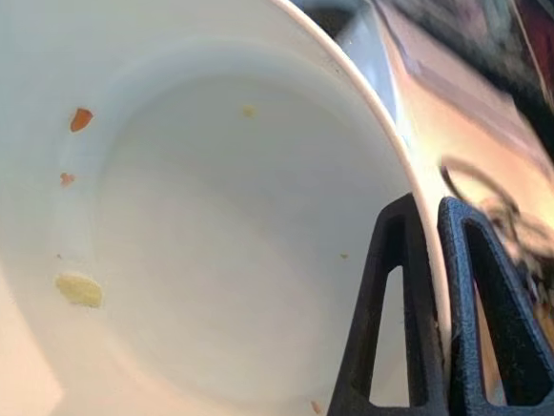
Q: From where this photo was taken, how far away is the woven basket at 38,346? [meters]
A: not in this picture
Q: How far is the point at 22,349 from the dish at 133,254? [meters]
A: 0.037 metres
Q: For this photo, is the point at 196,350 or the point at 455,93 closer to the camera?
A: the point at 196,350
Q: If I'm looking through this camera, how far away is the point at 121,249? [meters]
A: 0.184 metres
